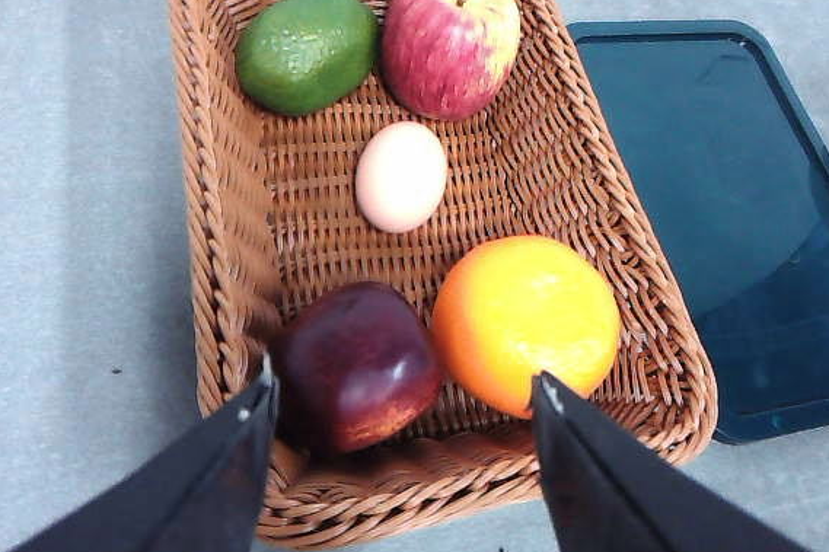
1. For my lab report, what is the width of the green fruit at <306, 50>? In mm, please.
53 millimetres.
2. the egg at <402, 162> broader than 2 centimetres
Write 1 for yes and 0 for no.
1
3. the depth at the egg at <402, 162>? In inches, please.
12.1 inches.
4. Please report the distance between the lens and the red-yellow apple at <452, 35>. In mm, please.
316 millimetres.
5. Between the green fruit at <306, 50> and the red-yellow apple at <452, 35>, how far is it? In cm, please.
6.9 centimetres.
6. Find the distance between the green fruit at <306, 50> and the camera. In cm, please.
31.3 centimetres.
